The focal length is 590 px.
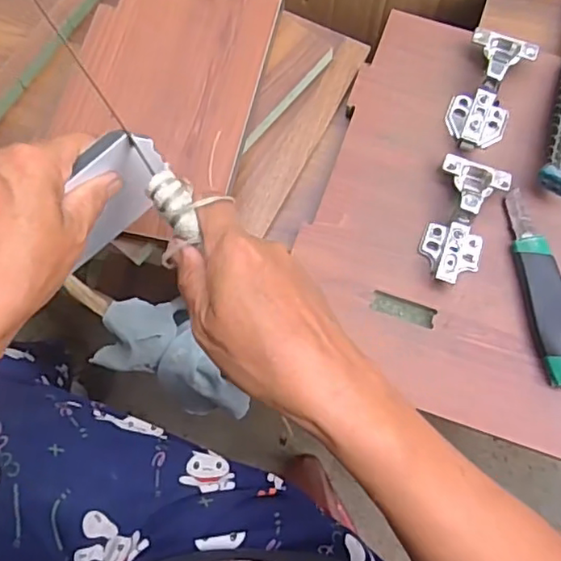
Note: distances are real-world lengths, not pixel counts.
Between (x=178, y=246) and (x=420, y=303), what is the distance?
23.7cm

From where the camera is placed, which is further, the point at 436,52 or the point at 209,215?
the point at 436,52

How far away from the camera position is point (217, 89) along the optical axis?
514mm

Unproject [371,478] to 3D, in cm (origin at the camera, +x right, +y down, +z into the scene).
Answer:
(4.4, 9.5, 28.8)

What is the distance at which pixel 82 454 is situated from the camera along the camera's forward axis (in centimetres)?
43.8

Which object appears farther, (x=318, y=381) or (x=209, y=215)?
(x=209, y=215)

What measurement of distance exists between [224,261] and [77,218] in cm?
8.0

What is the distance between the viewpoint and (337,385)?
0.937 ft

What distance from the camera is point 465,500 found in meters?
0.298

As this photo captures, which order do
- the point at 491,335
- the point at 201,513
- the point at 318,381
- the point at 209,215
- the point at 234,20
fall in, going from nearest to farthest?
the point at 318,381 < the point at 209,215 < the point at 201,513 < the point at 491,335 < the point at 234,20

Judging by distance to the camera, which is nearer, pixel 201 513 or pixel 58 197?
pixel 58 197

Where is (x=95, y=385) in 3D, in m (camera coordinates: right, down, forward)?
(-0.310, 0.175, 1.028)

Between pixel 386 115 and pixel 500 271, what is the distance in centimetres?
17.4

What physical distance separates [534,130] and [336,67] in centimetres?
19.2

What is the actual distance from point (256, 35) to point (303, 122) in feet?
0.290

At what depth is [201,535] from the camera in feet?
1.350

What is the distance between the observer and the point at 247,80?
1.692ft

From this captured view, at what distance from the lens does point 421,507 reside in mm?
289

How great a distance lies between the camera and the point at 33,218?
27.9 centimetres

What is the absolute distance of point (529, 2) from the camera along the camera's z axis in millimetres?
558

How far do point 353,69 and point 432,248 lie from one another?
0.193 metres

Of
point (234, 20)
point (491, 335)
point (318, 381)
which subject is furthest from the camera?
point (234, 20)

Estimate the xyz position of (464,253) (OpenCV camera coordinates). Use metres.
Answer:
(0.152, -0.023, 0.478)
